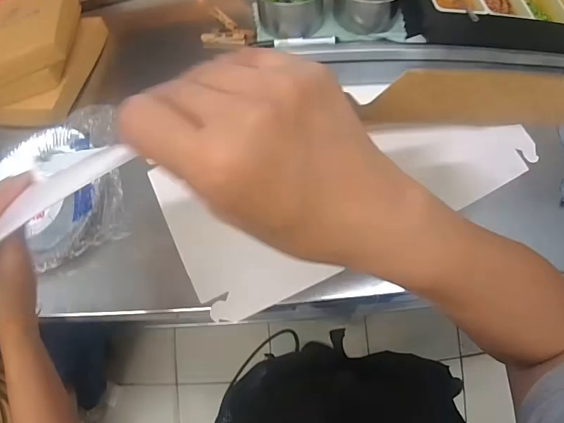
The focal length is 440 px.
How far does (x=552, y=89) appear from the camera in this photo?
55.7 centimetres

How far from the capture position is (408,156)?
0.56 metres

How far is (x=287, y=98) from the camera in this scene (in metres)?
0.15

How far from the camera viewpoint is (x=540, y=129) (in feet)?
1.89

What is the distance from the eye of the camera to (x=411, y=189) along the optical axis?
0.18 metres

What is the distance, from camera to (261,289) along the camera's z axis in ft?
1.68

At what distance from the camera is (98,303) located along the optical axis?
515mm

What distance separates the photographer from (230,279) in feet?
1.70

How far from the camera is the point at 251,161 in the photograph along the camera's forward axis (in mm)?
145
